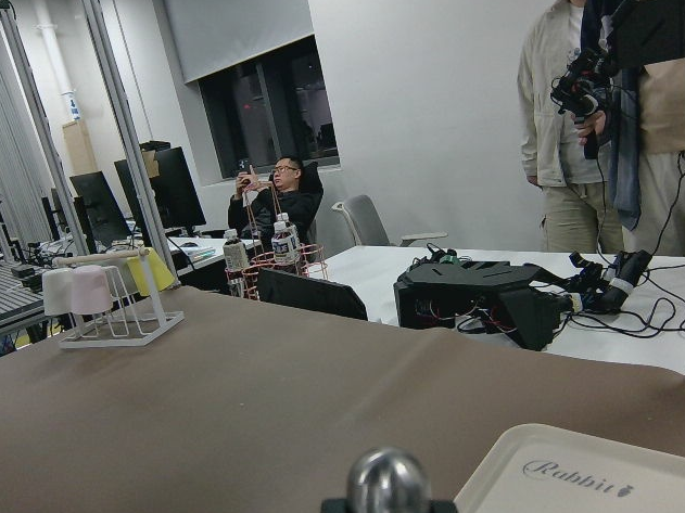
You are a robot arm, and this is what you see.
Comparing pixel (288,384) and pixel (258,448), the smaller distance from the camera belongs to pixel (258,448).
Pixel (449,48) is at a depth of 2.6 m.
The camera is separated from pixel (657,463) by 0.4 m.
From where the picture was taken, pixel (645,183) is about 1.4 m away.
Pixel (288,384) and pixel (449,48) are 2.4 m apart.
